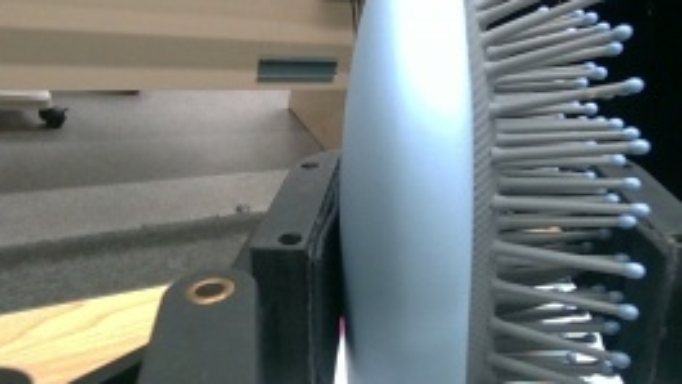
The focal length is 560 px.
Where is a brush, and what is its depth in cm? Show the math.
Position in the image: (485, 210)
Opposite edges: (341, 206), (644, 206)
Size in pixels = 644 - 341 = 303 px
Actual size ≈ 4.4 cm
Depth = focal length × actual size / size in pixels = 560 × 4.4 / 303 = 8.1 cm
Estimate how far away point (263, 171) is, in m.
1.669
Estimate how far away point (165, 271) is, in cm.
123.9
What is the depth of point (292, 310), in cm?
7.7
